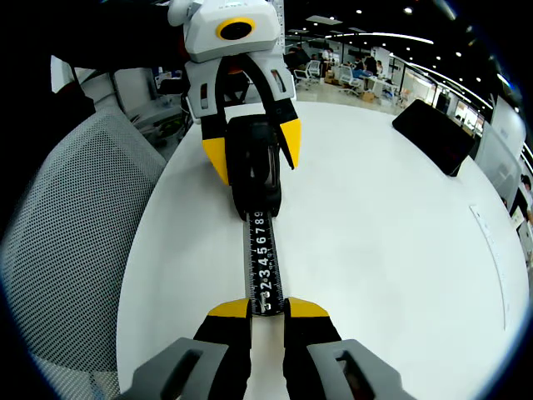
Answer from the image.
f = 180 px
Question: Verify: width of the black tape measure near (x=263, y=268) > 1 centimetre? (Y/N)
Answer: Y

